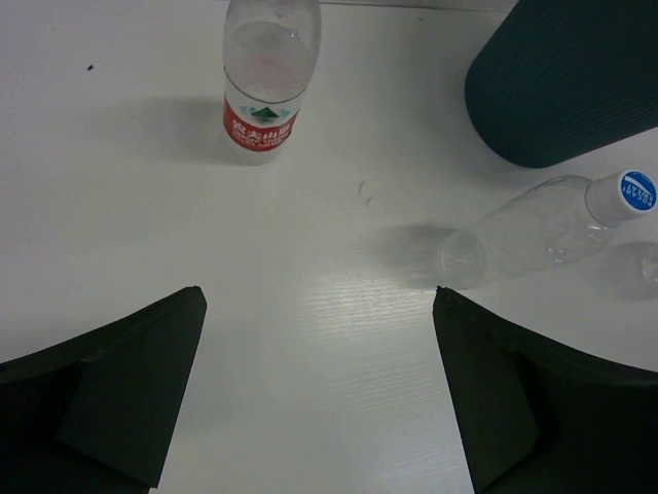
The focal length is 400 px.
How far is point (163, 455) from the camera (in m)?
0.12
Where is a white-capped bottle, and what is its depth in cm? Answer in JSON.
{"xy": [270, 35], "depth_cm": 24.0}
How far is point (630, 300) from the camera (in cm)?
47.4
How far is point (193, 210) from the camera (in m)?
0.38
